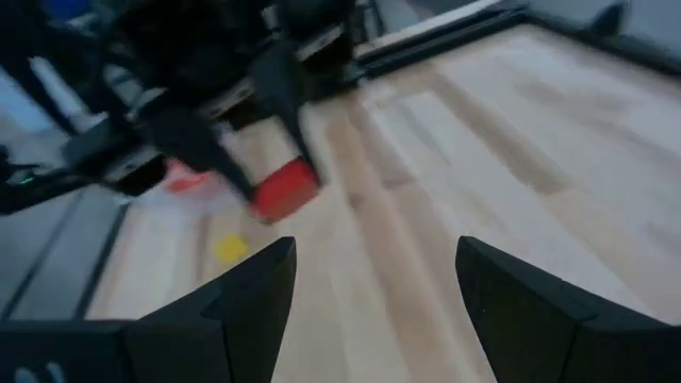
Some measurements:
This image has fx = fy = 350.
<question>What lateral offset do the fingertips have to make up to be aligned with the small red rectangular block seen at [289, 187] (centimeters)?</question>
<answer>3.7 centimeters to the left.</answer>
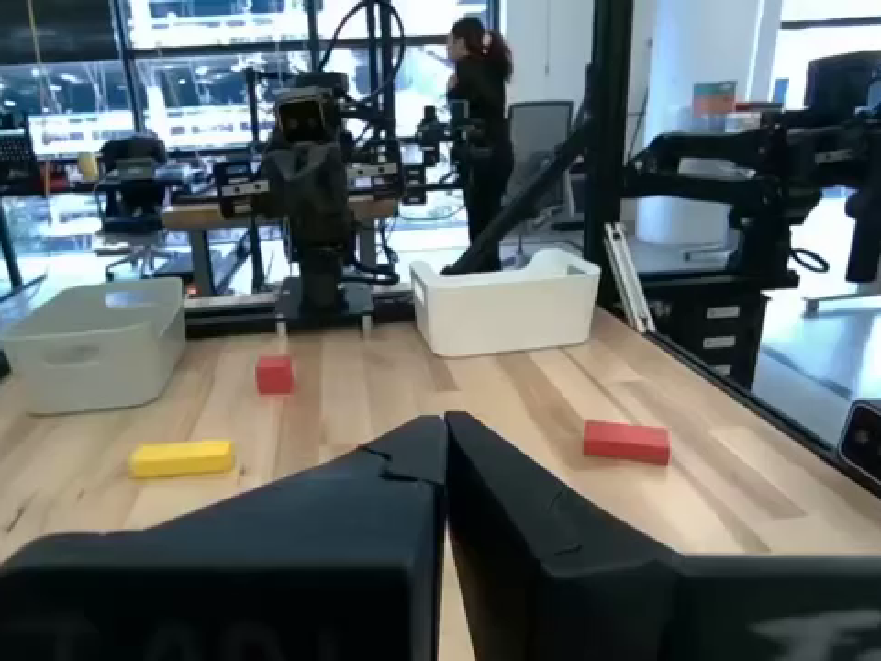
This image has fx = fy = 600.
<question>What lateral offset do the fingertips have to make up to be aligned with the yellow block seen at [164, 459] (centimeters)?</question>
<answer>17.8 centimeters to the left.</answer>
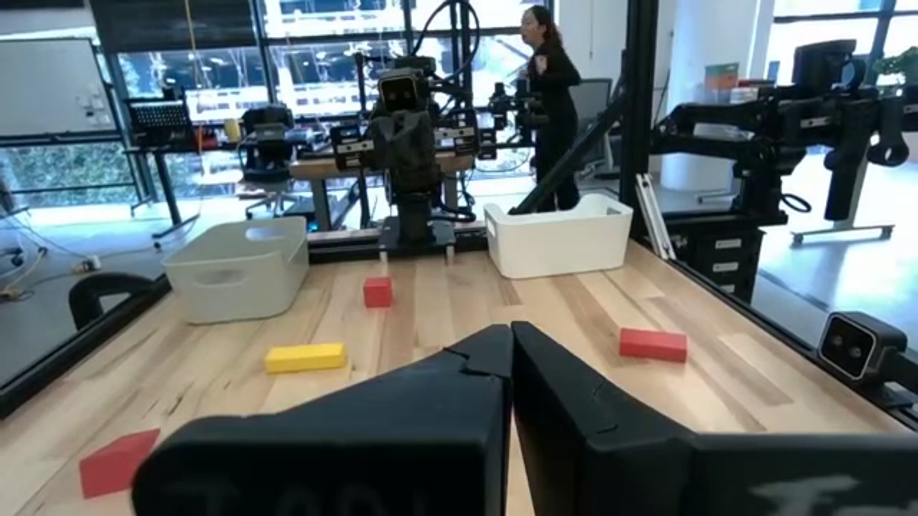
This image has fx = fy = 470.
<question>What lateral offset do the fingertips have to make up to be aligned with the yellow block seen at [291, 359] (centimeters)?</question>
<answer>17.8 centimeters to the left.</answer>
